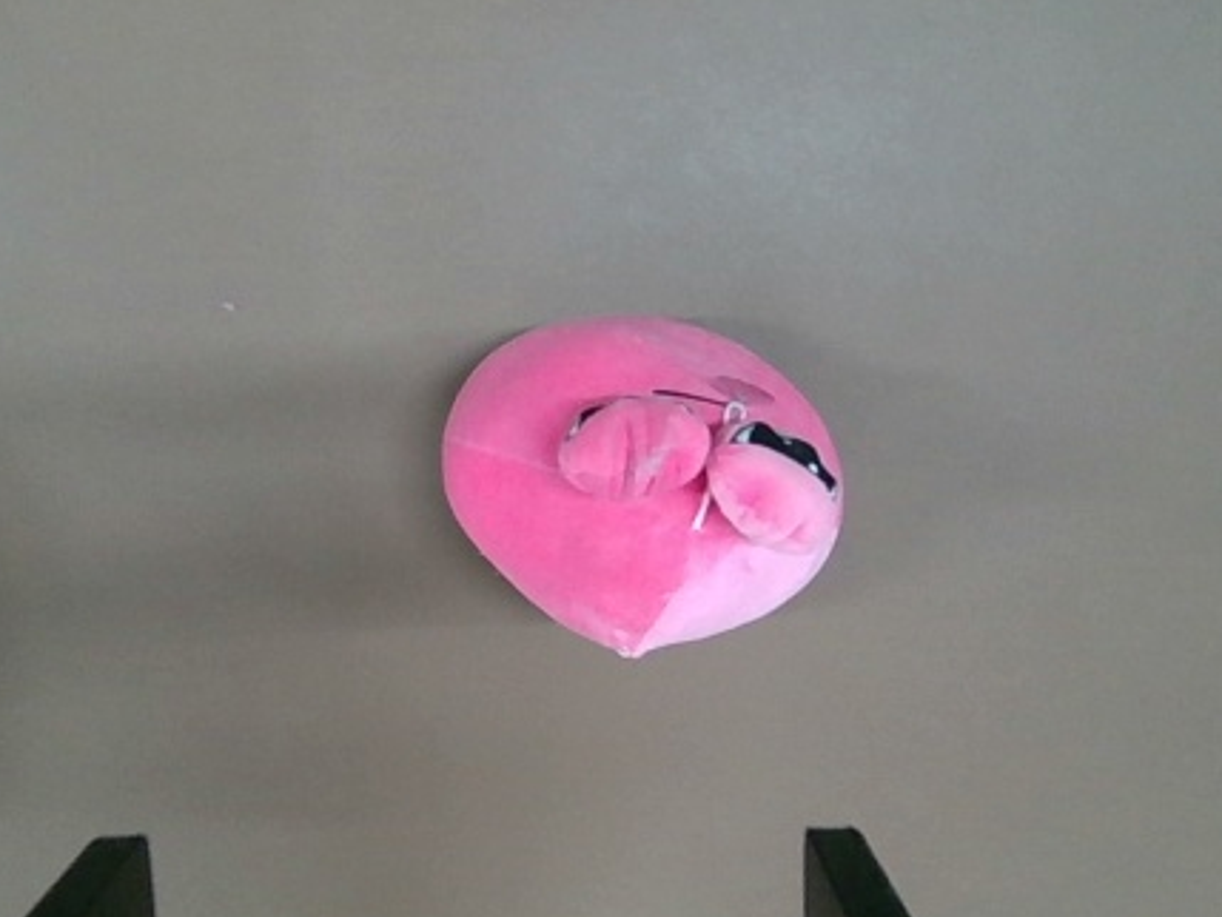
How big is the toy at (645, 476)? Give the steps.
Real span: about 16.9 cm
Edges: (511, 342), (776, 608)
Span in the image = sqrt((776 - 511)^2 + (608 - 342)^2) = 375 px
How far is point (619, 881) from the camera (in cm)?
63.9
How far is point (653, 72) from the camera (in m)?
0.554
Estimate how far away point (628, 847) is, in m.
0.634
